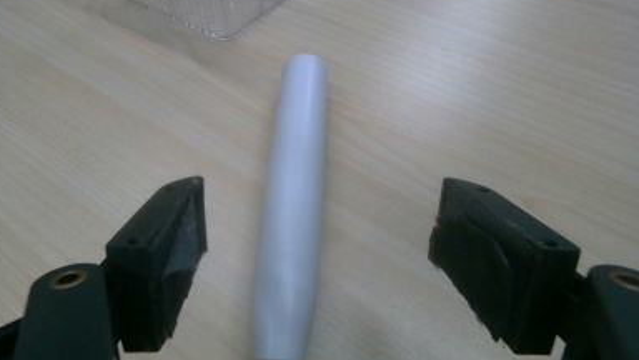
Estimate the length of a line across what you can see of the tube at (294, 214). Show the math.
Actual size ≈ 2.4 cm
Opposite edges: (265, 212), (322, 217)
Apparent size = √((322 - 265)² + (217 - 212)²) = 57 px
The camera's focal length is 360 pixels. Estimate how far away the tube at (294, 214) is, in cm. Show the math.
Depth = focal length × actual size / apparent size = 360 × 2.4 / 57 = 15.2 cm
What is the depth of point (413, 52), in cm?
23.4
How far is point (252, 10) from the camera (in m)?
0.240
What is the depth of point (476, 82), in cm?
21.8
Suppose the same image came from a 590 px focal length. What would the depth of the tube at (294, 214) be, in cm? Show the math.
Depth = focal length × actual size / apparent size = 590 × 2.4 / 57 = 24.8 cm
